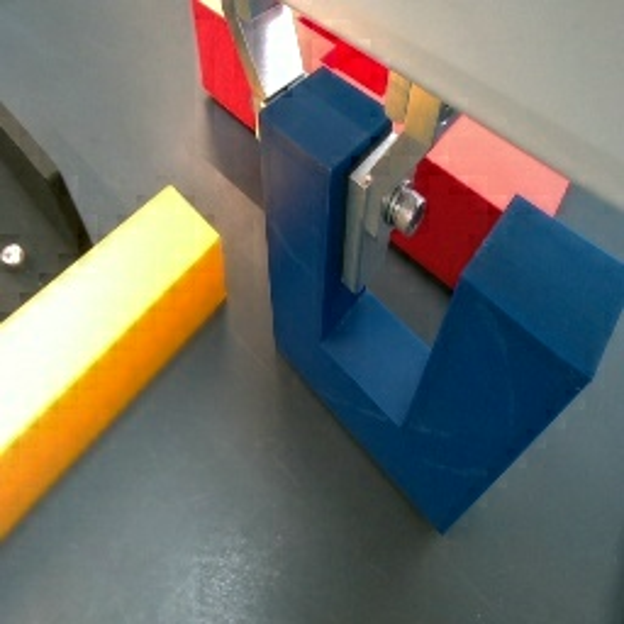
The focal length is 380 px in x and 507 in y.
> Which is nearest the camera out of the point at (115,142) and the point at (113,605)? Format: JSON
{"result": "point at (113,605)"}
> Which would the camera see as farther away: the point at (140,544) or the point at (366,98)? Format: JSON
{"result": "point at (140,544)"}
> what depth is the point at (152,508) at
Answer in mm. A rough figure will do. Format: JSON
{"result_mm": 160}
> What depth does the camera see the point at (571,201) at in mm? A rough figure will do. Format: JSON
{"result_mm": 258}
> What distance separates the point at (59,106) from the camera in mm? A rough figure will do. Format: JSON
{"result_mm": 267}
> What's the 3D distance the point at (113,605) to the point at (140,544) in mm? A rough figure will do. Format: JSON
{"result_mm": 17}
